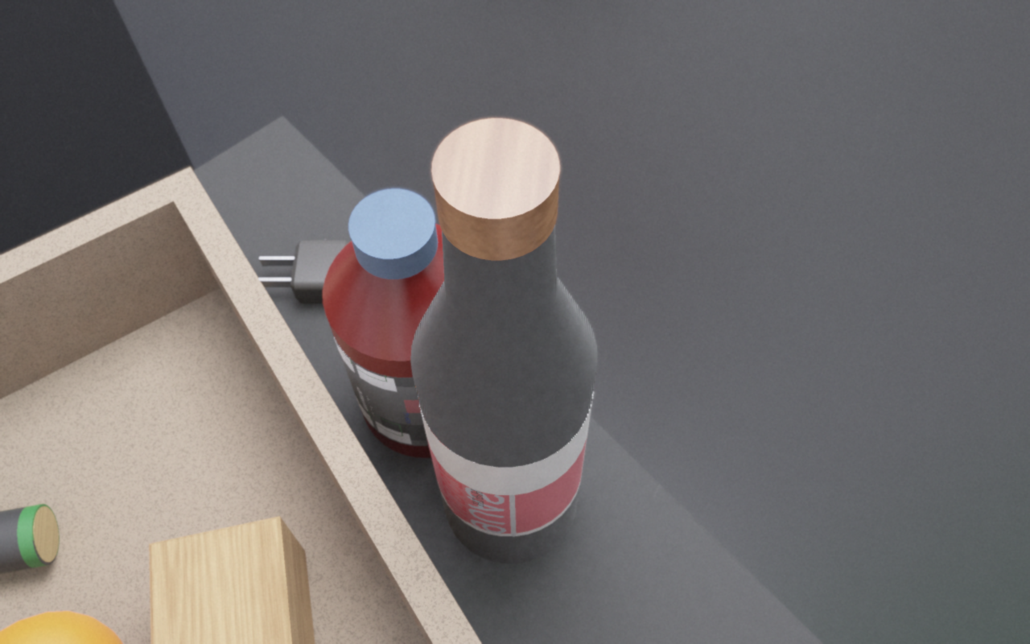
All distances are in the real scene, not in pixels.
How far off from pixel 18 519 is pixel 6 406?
0.076m

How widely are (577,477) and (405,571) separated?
0.246 feet

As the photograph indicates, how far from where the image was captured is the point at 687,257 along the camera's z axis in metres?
1.381

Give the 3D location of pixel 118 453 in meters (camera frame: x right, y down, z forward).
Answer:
(-0.182, 0.060, 0.428)

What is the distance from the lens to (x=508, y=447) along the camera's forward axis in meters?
0.289

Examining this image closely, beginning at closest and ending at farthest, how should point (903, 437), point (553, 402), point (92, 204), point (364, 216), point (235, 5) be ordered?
point (553, 402) < point (364, 216) < point (92, 204) < point (903, 437) < point (235, 5)

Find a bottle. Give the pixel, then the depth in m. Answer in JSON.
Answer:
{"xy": [504, 348], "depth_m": 0.259}

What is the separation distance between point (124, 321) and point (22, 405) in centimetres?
6.0

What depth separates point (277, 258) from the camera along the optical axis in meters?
0.469

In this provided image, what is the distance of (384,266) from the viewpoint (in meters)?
0.320

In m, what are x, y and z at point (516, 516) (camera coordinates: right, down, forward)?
(0.000, 0.073, 0.347)

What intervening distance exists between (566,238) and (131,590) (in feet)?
3.475

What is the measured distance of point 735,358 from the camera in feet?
4.251

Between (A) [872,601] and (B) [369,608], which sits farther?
(A) [872,601]

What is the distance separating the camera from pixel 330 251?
46.3cm

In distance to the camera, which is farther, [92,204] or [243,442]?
[92,204]

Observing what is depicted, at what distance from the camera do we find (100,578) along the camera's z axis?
0.399m

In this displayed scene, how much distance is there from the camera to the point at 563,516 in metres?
0.378
